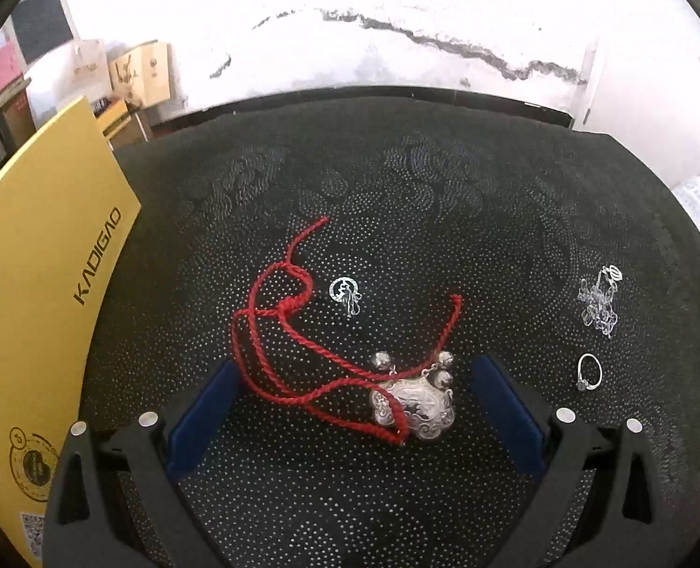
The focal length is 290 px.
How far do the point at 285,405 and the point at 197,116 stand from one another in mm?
1638

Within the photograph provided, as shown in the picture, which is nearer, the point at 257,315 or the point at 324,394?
the point at 324,394

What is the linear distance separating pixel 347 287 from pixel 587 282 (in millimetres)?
157

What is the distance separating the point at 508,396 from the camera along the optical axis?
0.081m

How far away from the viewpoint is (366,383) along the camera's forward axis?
118mm

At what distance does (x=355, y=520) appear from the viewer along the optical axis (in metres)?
0.086

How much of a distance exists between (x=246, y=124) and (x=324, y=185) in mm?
157

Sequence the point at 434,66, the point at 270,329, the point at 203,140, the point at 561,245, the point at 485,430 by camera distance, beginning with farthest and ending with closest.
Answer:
the point at 434,66 > the point at 203,140 > the point at 561,245 > the point at 270,329 > the point at 485,430

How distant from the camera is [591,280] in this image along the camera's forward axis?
0.141 metres

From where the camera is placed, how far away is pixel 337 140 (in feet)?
0.745

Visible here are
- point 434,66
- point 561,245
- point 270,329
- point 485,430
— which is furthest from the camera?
point 434,66

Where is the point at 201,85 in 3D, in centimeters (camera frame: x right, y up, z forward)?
(-75.7, 99.9, 105.4)

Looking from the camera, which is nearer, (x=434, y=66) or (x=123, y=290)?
(x=123, y=290)

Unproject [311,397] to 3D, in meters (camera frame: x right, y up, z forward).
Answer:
(-0.017, -0.049, 0.116)

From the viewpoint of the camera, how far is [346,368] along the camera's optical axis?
0.123m

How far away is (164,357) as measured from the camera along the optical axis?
0.126 metres

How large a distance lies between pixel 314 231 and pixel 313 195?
3.5cm

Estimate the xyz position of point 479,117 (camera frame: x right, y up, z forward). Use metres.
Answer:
(0.146, 0.188, 0.262)

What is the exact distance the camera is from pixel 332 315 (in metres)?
0.138

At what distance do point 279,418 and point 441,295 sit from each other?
98 millimetres

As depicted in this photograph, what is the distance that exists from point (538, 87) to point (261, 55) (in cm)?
146.8

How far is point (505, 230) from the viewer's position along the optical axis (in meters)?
0.165

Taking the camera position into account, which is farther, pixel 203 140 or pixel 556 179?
pixel 203 140
